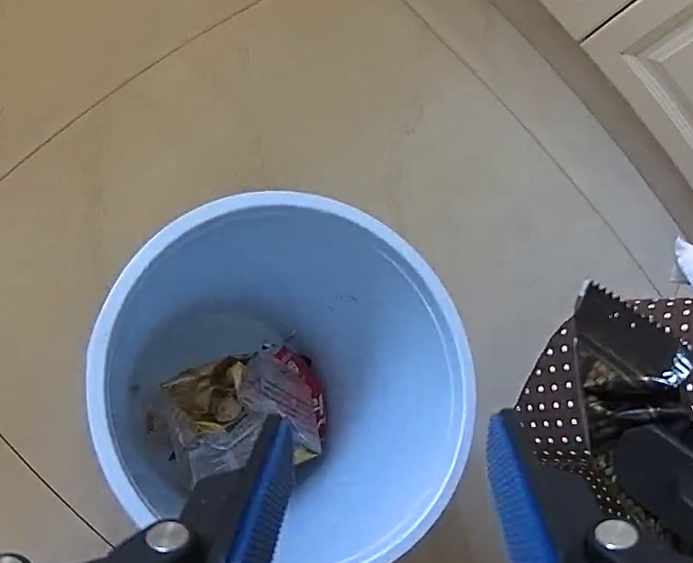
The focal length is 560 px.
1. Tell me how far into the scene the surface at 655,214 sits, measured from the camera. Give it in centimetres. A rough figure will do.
~92 cm.
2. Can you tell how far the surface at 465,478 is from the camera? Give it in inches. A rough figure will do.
~25 in.
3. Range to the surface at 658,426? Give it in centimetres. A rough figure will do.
~12 cm.
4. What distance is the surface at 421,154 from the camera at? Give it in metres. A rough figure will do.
~0.73 m.
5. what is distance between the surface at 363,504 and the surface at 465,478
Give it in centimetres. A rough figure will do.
~29 cm.
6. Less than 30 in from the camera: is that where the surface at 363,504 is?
Yes.
